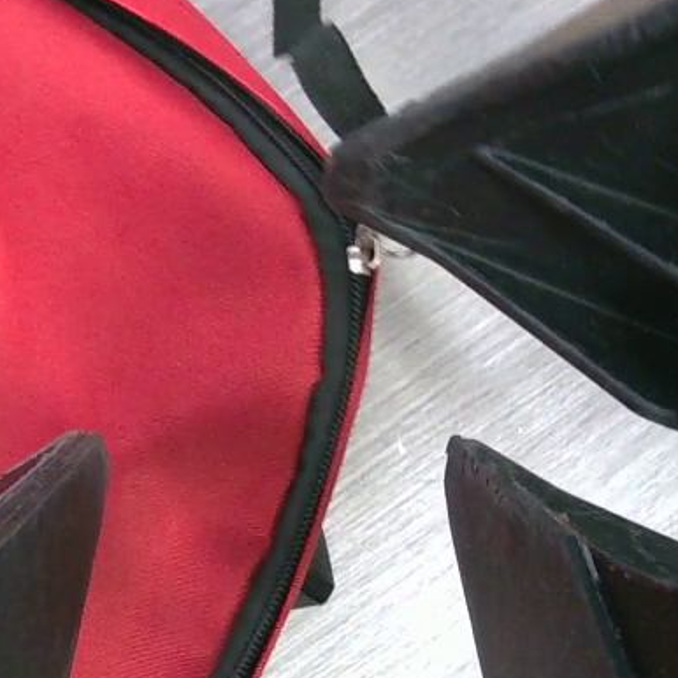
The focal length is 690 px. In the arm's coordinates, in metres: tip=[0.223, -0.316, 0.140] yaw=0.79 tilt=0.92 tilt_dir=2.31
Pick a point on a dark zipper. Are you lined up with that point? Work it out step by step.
Dark zipper: at (127, 25)
Spot straight below the gripper: (267, 443)
Error right in the picture ≈ -0.037 m
Error up in the picture ≈ 0.108 m
Picture right, in the arm's axes = (cos(yaw), sin(yaw)) = (cos(0.79), sin(0.79)) = (0.704, 0.710)
Picture up, in the arm's axes = (-sin(yaw), cos(yaw)) = (-0.710, 0.704)
Move = error right × picture right + error up × picture up = -0.037 × (0.704, 0.710) + 0.108 × (-0.710, 0.704) = (-0.103, 0.050) m
Target = tip + move = (0.223, -0.316) + (-0.103, 0.050) = (0.120, -0.266) m
Distance to move = √((-0.103)² + 0.050²) = 0.114 m
Lined up (within 0.02 m)? 0.114 ≥ 0.02, so no
